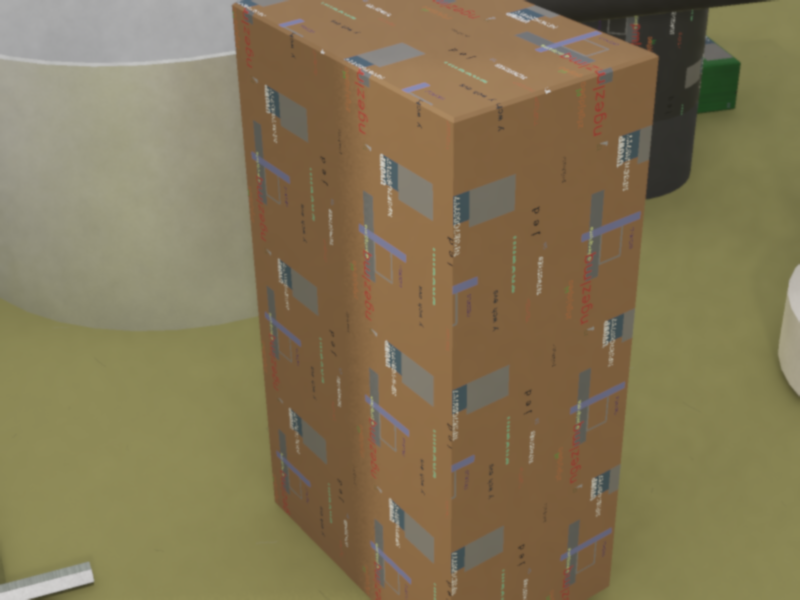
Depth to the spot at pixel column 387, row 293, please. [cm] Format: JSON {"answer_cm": 33.1}
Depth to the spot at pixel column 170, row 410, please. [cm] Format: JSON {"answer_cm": 48.6}
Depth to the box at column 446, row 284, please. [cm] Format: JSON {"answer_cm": 30.7}
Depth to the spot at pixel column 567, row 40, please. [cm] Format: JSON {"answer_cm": 32.1}
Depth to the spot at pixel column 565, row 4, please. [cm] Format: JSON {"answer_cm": 50.7}
